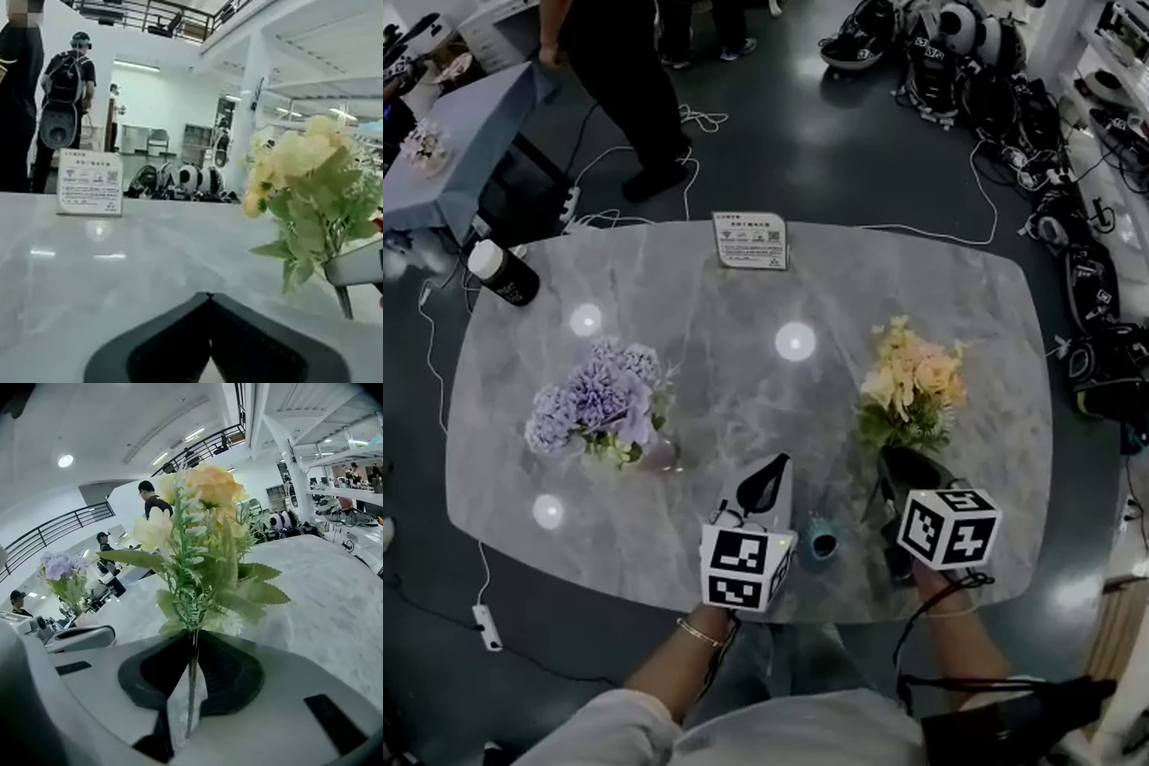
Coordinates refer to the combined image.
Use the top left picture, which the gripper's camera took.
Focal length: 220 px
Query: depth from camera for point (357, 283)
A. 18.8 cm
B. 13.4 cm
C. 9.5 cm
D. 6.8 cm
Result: B
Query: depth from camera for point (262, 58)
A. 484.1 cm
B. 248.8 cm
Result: B
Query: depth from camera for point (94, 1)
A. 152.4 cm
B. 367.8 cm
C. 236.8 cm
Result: B
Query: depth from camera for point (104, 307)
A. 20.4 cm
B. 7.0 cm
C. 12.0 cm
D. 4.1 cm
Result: A
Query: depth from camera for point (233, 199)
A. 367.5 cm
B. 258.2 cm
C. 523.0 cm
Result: B
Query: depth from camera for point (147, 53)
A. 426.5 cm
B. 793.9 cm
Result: A
